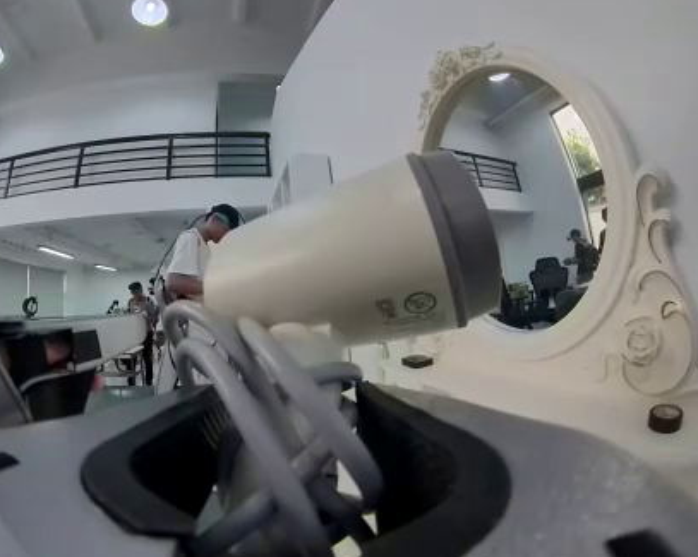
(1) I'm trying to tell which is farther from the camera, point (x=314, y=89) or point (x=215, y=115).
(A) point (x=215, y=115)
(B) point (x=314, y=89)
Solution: (A) point (x=215, y=115)
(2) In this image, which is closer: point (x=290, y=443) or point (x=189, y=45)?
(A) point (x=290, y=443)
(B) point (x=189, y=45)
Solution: (A) point (x=290, y=443)
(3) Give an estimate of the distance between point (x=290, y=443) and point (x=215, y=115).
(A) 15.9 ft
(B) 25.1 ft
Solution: (A) 15.9 ft
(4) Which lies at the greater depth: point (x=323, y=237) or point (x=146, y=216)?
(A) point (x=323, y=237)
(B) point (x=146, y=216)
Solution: (B) point (x=146, y=216)
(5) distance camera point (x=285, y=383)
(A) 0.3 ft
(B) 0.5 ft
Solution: (A) 0.3 ft
